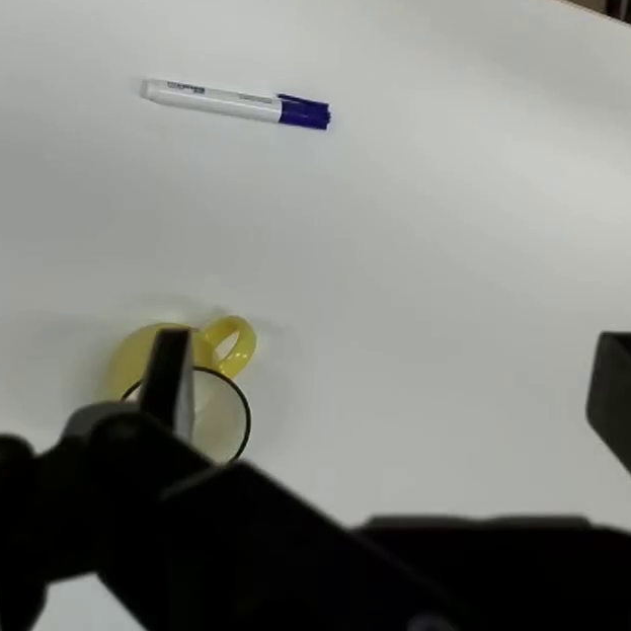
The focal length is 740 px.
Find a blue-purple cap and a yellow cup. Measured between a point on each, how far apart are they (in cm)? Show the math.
Blue-purple cap: pixel (305, 112), depth ~ 52.9 cm
Yellow cup: pixel (129, 361), depth ~ 52.6 cm
Offset across the image ~ 21.6 cm
Depth offset = 52.9 - 52.6 = 0.3 cm
Distance = sqrt(offset across the image**2 + depth offset**2) = sqrt(21.6**2 + 0.3**2) = 21.6 cm
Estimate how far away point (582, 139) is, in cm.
59.8
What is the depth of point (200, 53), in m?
0.506
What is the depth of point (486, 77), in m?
0.560
